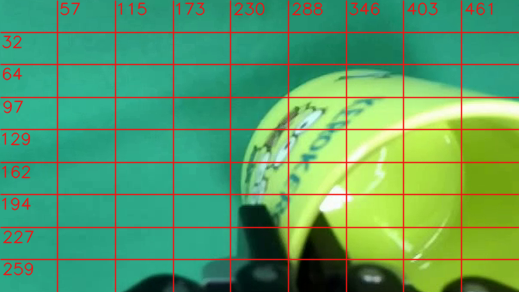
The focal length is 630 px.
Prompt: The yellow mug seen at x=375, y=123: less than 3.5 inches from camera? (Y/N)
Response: N

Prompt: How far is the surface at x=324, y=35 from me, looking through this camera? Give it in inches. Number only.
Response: 9.9

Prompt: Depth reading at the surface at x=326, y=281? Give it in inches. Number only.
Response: 5.4

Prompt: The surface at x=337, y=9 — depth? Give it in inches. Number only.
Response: 9.9

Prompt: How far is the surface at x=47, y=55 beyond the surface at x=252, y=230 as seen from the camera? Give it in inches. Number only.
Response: 3.6

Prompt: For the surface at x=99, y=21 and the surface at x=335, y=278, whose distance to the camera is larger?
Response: surface at x=99, y=21

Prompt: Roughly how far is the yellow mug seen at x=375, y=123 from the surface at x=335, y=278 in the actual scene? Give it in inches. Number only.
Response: 1.6

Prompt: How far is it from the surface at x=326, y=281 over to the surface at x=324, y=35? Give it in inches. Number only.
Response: 5.3

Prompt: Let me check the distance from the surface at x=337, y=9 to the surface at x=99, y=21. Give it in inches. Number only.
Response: 3.6

